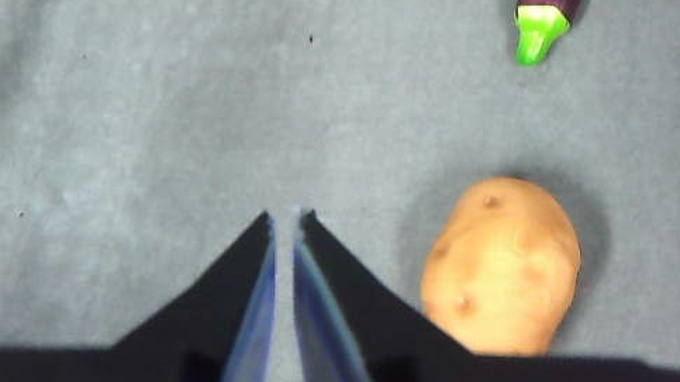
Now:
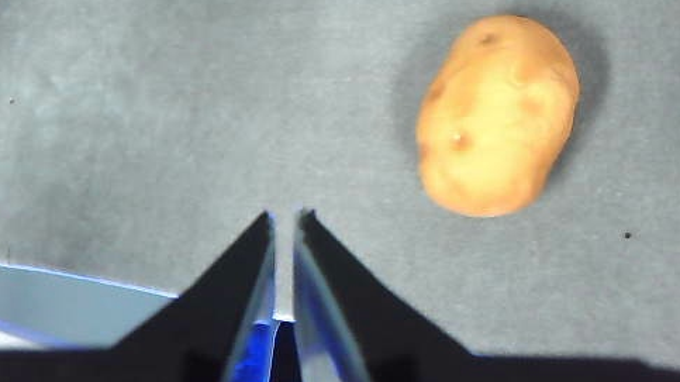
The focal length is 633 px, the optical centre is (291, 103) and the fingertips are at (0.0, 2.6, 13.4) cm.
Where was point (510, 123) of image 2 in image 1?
[513, 291]
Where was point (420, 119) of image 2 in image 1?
[425, 275]
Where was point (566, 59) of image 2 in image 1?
[567, 227]
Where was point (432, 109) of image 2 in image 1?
[437, 268]
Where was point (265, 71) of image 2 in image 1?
[273, 204]
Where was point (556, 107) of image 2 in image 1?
[558, 277]
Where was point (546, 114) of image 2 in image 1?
[549, 284]
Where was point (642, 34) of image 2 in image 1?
[641, 203]
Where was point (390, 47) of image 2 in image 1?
[397, 192]
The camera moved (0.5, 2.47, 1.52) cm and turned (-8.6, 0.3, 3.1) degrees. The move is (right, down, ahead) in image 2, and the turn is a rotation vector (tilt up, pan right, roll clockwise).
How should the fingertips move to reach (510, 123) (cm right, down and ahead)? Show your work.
Same point in image 1: (513, 291)
Lens distortion: small
Without the rotation = (513, 291) rotated by (8.6, -0.3, -3.1) degrees = (510, 179)
Parallax in y = 179 - 123 = 56 px
Pixels from centre = 179 - 103 = 76 px
Depth = (focal length * move down - pixels from centre * move ahead) / parallax = (633 * 2.47 - 76 * 1.52) / 56 = (1563.51 - 115.52) / 56 = 1447.99 / 56 = 25.9 cm
Right of the camera = (x - centre x) * depth / focal length = (510 - 291) * 25.9 / 633 = 9.0 cm
Down from the camera = (y - centre y) * depth / focal length = (123 - 103) * 25.9 / 633 = 0.8 cm
Offset = (right, down, depth) - fingertips = (9.0, 0.8, 25.9) - (0.0, 2.6, 13.4) = (9.0, -1.8, 12.5) cm
Between the fingers? no
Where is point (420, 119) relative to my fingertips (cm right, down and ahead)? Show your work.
Same point in image 1: (425, 275)
Lens distortion: small
Without the rotation = (425, 275) rotated by (8.6, -0.3, -3.1) degrees = (424, 169)
Parallax in y = 169 - 119 = 50 px
Pixels from centre = 169 - 103 = 66 px
Depth = (focal length * move down - pixels from centre * move ahead) / parallax = (633 * 2.47 - 66 * 1.52) / 50 = (1563.51 - 100.32) / 50 = 1463.19 / 50 = 29.3 cm
Right of the camera = (x - centre x) * depth / focal length = (420 - 291) * 29.3 / 633 = 6.0 cm
Down from the camera = (y - centre y) * depth / focal length = (119 - 103) * 29.3 / 633 = 0.7 cm
Offset = (right, down, depth) - fingertips = (6.0, 0.7, 29.3) - (0.0, 2.6, 13.4) = (6.0, -1.9, 15.9) cm
Between the fingers? no
